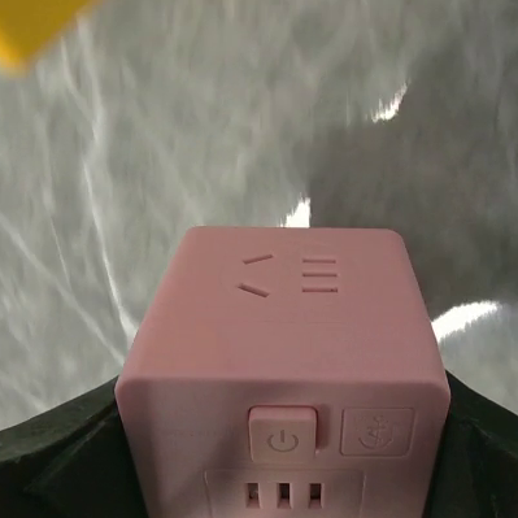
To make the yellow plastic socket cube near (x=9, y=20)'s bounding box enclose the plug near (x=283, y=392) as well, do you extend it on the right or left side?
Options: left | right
right
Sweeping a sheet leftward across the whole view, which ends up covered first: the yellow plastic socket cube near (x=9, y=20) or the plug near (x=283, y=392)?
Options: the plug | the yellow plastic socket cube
the plug
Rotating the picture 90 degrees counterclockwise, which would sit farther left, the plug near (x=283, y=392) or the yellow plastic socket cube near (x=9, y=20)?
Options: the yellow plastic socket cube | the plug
the yellow plastic socket cube
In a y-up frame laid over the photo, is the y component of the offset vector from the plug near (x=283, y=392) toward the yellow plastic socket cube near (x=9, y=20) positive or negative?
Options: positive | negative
positive
